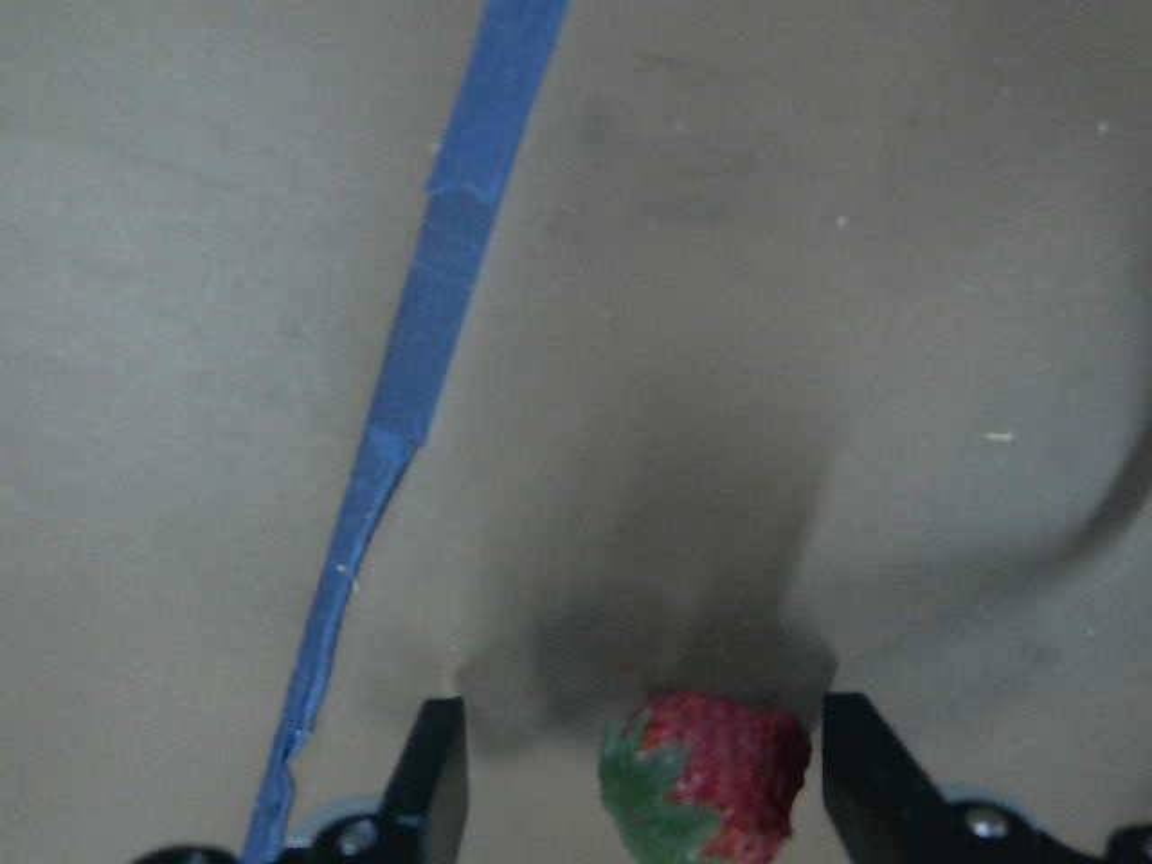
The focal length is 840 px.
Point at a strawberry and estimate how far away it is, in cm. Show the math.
Position in the image: (702, 774)
Opposite edges: (600, 777), (801, 777)
Apparent size = 801 − 600 = 201 px
Real size ≈ 3.3 cm
Depth = focal length × real size / apparent size = 840 × 3.3 / 201 = 13.8 cm
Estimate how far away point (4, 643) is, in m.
0.153
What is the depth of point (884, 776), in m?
0.123
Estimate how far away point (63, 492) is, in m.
0.142
